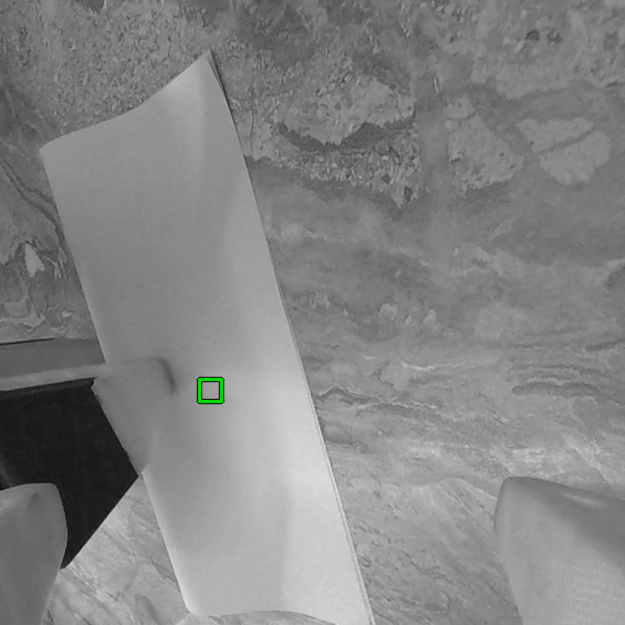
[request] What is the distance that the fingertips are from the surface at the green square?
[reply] 0.106 metres.
